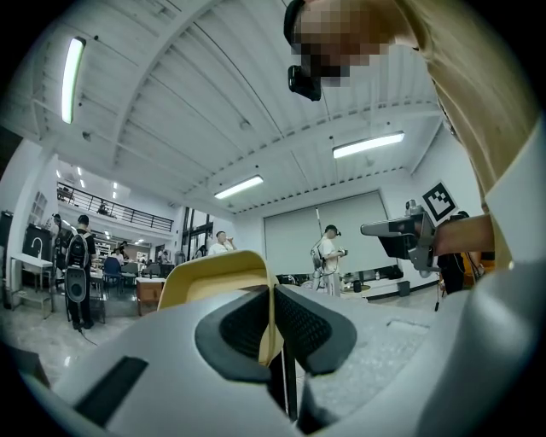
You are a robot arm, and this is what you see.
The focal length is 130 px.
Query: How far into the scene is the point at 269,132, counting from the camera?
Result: roughly 5.5 ft
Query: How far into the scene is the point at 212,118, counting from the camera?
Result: roughly 4.4 ft
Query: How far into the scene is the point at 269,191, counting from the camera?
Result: roughly 10.9 ft
